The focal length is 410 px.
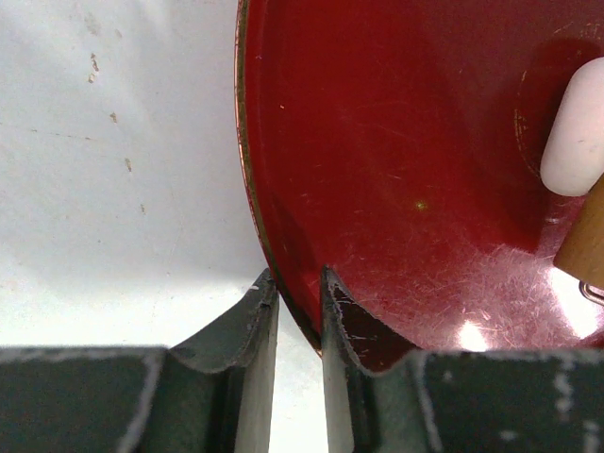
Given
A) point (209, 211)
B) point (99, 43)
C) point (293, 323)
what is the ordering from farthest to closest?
point (293, 323), point (209, 211), point (99, 43)

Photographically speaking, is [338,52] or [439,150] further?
[439,150]

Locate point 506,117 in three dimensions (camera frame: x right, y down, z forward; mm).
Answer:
(82, -44, 161)

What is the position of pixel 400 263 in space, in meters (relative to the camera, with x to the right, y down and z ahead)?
(0.040, 0.015, 0.164)

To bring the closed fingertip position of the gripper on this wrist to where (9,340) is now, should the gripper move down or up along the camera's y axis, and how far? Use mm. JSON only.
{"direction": "down", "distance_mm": 18}

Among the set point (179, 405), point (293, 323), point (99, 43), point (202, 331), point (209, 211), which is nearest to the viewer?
point (179, 405)

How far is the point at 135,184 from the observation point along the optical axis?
131mm

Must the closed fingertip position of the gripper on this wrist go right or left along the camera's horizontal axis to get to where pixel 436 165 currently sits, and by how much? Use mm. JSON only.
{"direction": "right", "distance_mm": 53}

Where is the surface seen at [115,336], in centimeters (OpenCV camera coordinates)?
(-6.5, 3.9, 14.2)

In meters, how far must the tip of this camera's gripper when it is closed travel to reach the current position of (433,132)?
0.075

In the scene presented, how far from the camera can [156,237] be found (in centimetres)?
13.8

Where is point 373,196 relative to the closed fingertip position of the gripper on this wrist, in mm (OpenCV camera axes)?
(28, -30, 4)

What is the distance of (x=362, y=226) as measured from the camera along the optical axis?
0.508 feet

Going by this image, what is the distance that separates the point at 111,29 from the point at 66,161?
42 millimetres

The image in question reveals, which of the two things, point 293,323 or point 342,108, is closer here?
point 342,108

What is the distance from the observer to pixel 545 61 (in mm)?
159

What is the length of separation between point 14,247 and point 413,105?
0.142 meters

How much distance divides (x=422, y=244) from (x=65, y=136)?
133mm

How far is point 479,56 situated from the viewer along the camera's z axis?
0.151 meters

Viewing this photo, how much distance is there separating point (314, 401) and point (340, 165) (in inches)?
4.02

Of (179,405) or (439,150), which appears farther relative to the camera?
(439,150)

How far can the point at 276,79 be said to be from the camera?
13.1cm

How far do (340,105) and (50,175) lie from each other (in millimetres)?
95

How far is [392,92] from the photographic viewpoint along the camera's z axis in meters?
0.145

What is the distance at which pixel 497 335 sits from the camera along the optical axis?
0.191m

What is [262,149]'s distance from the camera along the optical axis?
135mm

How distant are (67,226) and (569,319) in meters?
0.226
